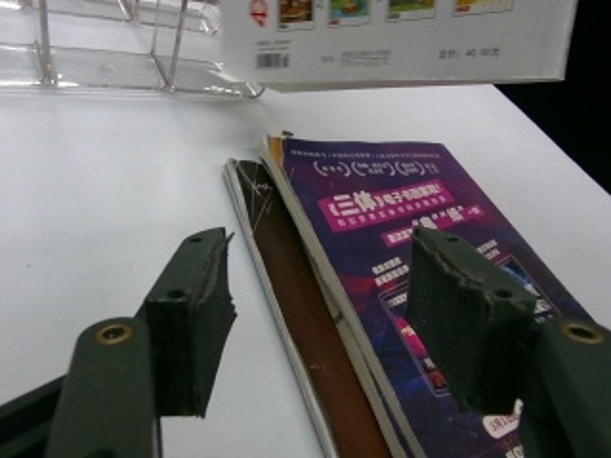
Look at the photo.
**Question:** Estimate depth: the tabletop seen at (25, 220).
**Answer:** approx. 197 mm

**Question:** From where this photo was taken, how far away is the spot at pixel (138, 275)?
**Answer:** approx. 202 mm

